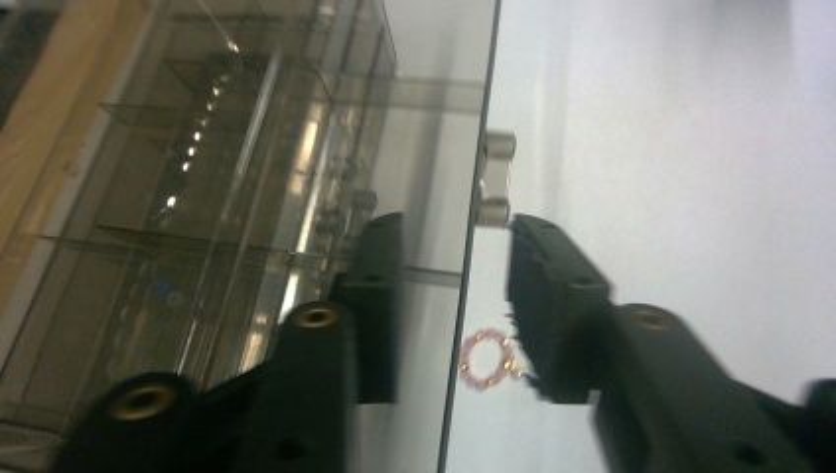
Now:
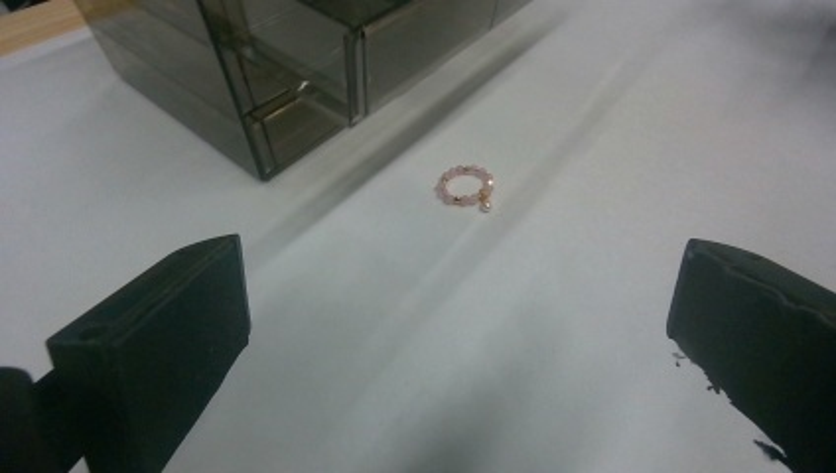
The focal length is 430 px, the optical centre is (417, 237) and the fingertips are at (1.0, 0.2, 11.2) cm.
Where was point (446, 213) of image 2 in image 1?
[486, 399]
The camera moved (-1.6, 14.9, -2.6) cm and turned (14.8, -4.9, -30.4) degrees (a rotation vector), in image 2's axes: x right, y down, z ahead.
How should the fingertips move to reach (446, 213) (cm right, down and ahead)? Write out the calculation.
Match in image 1: (486, 399)
Lens distortion: small
Without the rotation = (486, 399) rotated by (-14.8, 4.9, 30.4) degrees = (397, 567)
Parallax in y = 567 - 213 = 354 px
Pixels from centre = 567 - 237 = 330 px
Depth = (focal length * move down - pixels from centre * move ahead) / parallax = (430 * 14.9 - 330 * (-2.6)) / 354 = (6407 - (-858)) / 354 = 7265 / 354 = 20.5 cm
Right of the camera = (x - centre x) * depth / focal length = (446 - 417) * 20.5 / 430 = 1.4 cm
Down from the camera = (y - centre y) * depth / focal length = (213 - 237) * 20.5 / 430 = -1.1 cm
From the fingertips = (right, down, depth) - fingertips = (1.4, -1.1, 20.5) - (1.0, 0.2, 11.2) = (0.4, -1.3, 9.3) cm
Between the fingers? no
